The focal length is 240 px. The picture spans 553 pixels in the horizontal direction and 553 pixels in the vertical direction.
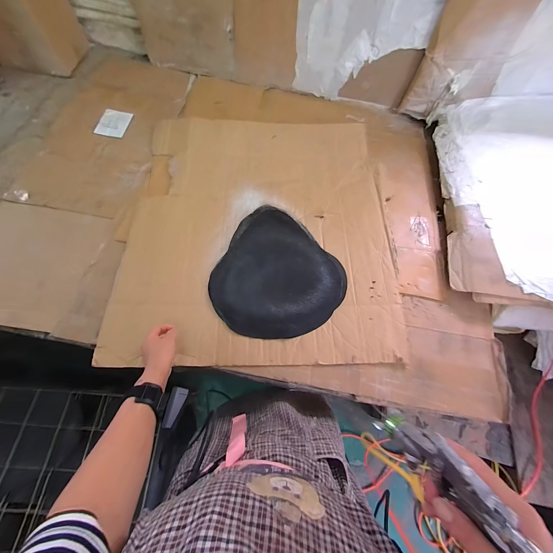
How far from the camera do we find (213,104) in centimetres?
99.2

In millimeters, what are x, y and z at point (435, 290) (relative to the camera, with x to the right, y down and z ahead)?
(473, 42, 710)

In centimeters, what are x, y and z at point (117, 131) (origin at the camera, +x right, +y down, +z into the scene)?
(-59.4, -54.3, 89.4)

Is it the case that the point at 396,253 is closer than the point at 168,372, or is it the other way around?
the point at 168,372

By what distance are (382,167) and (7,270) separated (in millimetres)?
1232

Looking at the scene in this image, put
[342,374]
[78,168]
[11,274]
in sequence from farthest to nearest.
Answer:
[78,168], [11,274], [342,374]

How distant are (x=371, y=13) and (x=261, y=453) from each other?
1.330 metres

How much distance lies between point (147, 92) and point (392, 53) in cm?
96.4

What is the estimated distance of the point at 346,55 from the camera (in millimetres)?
935

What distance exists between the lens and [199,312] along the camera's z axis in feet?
2.130

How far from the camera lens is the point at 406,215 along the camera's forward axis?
2.719ft

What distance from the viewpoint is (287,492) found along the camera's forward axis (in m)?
0.256

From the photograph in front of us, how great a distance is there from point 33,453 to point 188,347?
61.6 centimetres

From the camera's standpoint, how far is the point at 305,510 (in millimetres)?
239

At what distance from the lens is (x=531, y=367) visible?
122.9 centimetres

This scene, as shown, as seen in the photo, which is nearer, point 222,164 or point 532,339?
point 222,164

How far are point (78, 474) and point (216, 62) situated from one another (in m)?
1.360

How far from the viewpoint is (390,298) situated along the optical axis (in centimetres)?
68.2

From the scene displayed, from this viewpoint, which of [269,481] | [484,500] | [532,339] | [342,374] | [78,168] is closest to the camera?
[484,500]

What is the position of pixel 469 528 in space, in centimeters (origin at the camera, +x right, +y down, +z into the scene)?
(16.2, 21.2, 20.1)

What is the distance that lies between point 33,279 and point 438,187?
4.337 ft

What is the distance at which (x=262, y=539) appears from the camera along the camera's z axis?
20.0cm
